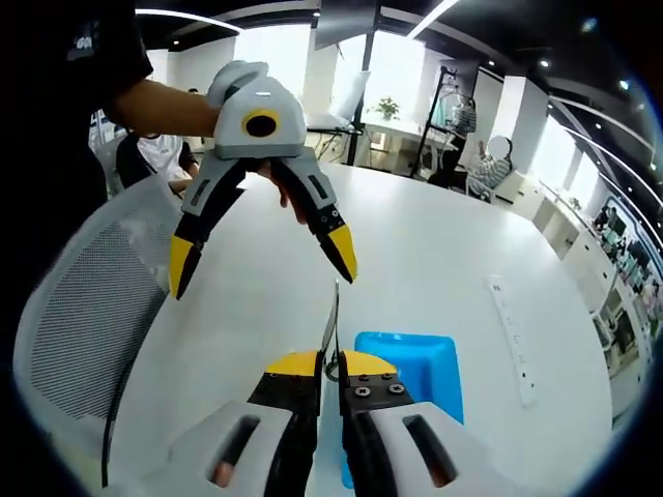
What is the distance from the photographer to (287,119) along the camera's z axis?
0.144 m

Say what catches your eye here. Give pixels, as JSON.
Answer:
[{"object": "tweezers", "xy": [332, 315]}]

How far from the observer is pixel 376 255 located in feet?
1.288

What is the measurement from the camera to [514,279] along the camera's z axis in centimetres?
39.6

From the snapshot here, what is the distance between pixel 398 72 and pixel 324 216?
3956 mm

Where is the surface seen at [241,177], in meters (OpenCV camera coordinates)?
(-0.082, -0.069, 0.178)

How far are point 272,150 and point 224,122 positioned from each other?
50 mm

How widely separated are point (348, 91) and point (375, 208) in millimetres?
589

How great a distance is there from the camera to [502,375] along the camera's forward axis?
22.5 cm

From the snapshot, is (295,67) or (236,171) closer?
(236,171)

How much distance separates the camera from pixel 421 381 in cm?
22.5

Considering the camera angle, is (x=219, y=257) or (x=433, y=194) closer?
(x=219, y=257)

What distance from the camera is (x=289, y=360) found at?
0.093 m

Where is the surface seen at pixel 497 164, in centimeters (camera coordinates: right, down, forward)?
(147.9, -80.1, 143.4)

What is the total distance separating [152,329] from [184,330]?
57 mm

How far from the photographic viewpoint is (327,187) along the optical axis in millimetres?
194

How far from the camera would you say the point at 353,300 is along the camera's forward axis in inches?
12.34

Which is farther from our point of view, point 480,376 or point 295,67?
point 295,67
